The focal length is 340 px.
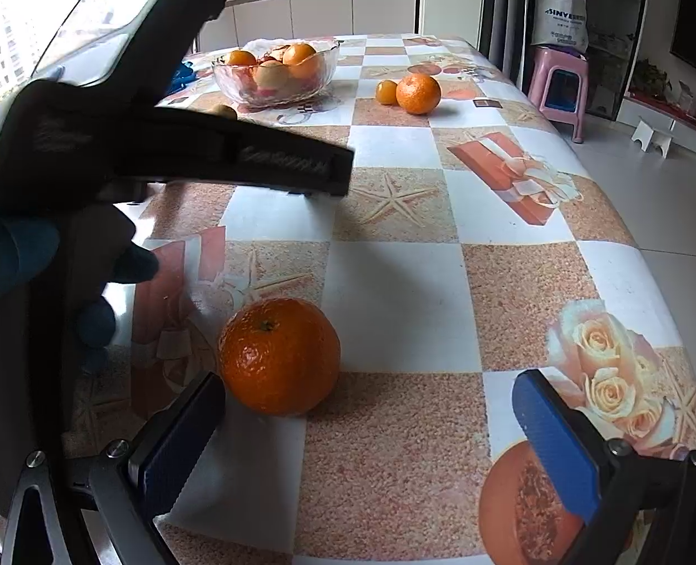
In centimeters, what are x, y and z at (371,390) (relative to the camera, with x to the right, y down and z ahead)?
(0.8, 3.8, 11.5)

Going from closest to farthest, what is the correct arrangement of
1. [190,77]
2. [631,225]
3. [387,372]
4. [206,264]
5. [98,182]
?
[98,182], [387,372], [206,264], [190,77], [631,225]

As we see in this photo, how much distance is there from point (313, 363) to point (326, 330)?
0.48 inches

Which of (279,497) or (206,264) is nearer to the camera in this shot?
(279,497)

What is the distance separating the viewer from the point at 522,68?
1188mm

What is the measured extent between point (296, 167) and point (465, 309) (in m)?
0.085

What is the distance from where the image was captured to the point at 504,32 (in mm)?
1078

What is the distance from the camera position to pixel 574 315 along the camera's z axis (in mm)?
124

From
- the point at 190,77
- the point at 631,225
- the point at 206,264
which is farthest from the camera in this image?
the point at 631,225

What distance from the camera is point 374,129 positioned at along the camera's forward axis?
24.1 centimetres

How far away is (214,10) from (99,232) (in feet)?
0.280

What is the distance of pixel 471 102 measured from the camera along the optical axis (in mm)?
268

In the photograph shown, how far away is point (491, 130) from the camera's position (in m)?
0.229

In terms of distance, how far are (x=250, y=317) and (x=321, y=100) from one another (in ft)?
0.863

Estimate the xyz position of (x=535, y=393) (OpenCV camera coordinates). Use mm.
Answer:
(56, 34, 87)

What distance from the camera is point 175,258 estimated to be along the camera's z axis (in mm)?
162

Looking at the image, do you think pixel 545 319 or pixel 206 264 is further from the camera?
pixel 206 264

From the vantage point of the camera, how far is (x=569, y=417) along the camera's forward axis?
72mm

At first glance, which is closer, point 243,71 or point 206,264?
point 206,264

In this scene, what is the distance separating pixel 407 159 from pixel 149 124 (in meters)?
0.169

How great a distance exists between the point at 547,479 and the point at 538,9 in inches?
67.66

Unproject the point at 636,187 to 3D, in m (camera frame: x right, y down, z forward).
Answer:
(1.366, -0.455, 1.148)

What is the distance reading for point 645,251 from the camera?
0.891 meters
